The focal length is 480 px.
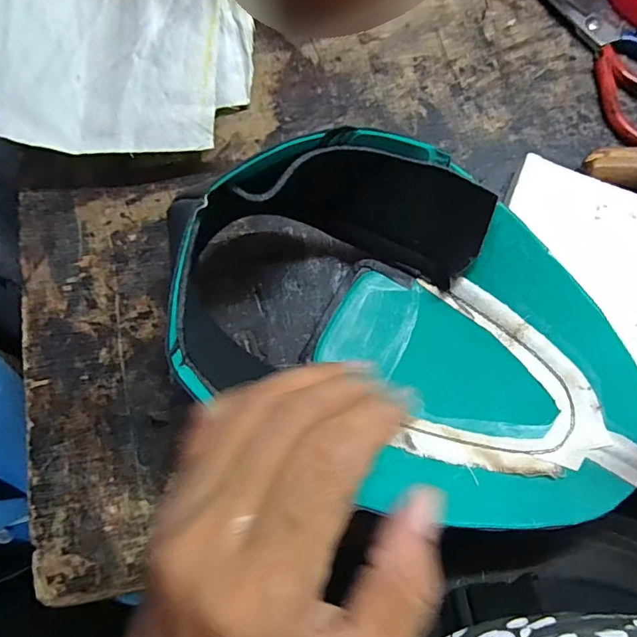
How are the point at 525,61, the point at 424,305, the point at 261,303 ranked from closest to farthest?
1. the point at 424,305
2. the point at 261,303
3. the point at 525,61

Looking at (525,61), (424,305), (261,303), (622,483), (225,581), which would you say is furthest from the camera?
(525,61)

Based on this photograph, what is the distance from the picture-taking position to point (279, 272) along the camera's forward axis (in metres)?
0.33

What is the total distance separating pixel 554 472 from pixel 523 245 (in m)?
0.12

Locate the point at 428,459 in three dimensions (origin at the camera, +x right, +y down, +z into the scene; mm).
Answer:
(59, 74, 244)

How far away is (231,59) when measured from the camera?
0.35 metres

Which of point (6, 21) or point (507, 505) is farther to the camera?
point (6, 21)

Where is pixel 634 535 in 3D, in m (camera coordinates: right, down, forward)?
(0.225, 0.154, 0.312)

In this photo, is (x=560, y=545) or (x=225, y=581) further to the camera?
(x=560, y=545)

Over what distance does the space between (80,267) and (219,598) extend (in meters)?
0.28

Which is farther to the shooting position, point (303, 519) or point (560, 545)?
point (560, 545)

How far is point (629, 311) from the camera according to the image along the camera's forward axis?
0.903 ft

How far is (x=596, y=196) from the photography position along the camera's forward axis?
298 mm

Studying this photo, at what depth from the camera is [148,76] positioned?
1.066ft

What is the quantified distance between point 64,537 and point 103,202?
21.5 cm

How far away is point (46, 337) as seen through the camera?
1.073 feet

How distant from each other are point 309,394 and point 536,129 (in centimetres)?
30.4

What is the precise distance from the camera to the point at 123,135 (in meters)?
0.33

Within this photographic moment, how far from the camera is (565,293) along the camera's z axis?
0.835 ft

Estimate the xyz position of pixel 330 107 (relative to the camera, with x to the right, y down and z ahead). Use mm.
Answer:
(11, -154, 360)

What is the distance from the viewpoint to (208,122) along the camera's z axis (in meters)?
0.33

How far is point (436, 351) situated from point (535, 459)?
0.260 feet

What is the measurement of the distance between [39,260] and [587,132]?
39.2 centimetres
